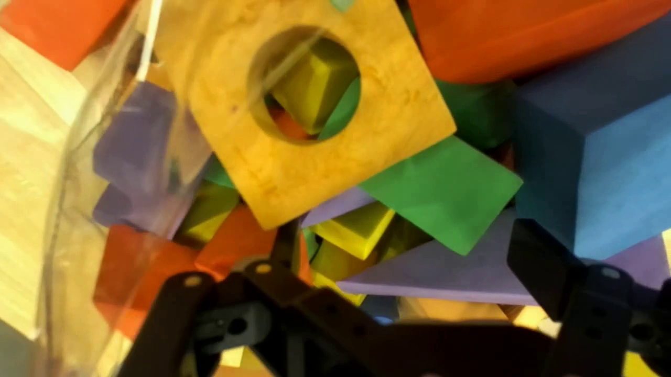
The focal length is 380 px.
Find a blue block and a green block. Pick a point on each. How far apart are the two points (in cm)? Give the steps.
Blue block: at (593, 109), depth ≈ 12.5 cm
Green block: at (448, 189), depth ≈ 14.7 cm
Gap across the image ≈ 4.8 cm
Depth gap = 14.7 - 12.5 = 2.2 cm
Total distance = sqrt(gap across the image^2 + depth gap^2) = sqrt(4.8^2 + 2.2^2) = 5.3 cm
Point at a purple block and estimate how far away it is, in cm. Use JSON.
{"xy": [430, 273], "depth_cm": 19.3}
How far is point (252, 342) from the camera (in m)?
0.11
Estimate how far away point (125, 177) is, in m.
0.16
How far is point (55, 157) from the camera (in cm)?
26.4
